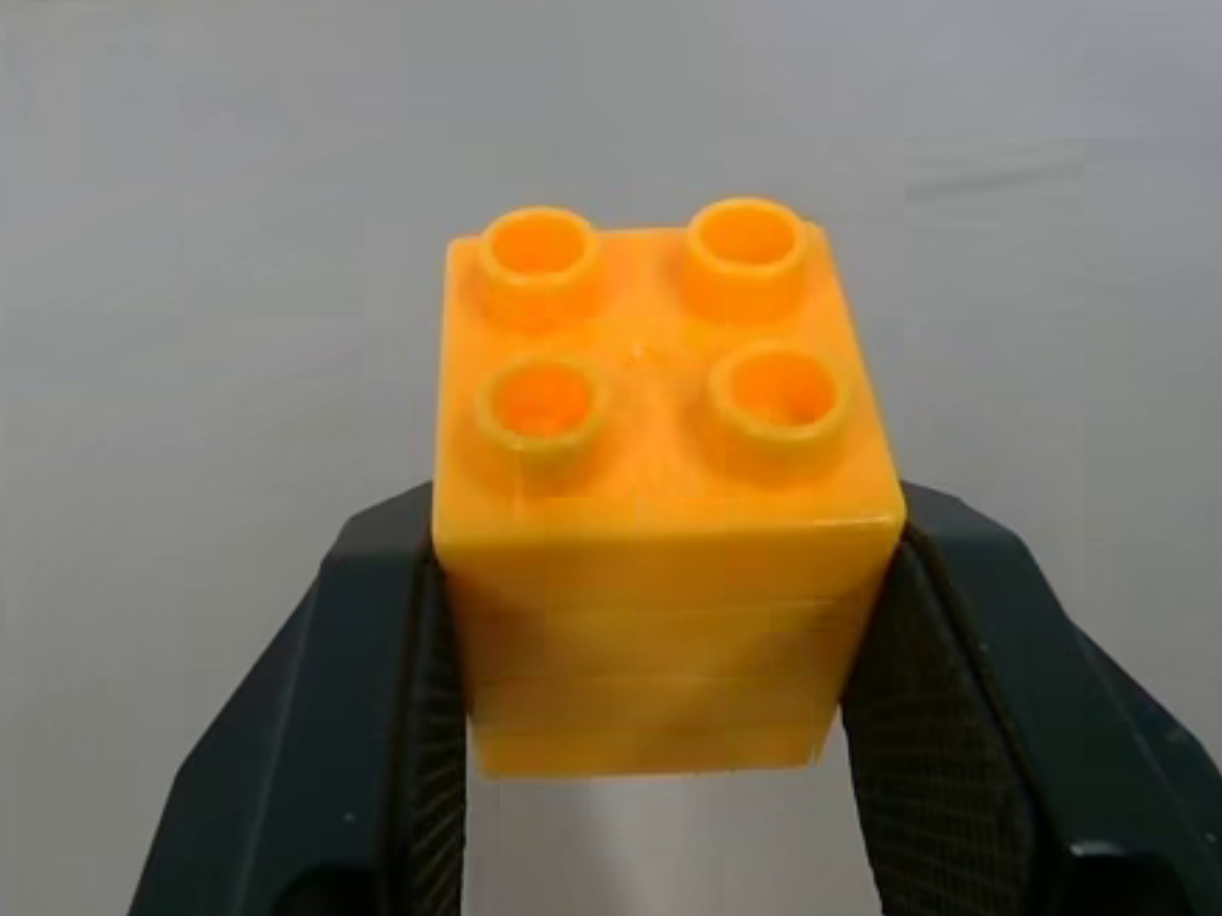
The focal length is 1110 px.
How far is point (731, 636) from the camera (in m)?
0.083
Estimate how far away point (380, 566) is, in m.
0.075
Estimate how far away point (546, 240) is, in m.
0.089
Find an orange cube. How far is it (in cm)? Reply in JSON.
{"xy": [667, 487], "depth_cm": 7.7}
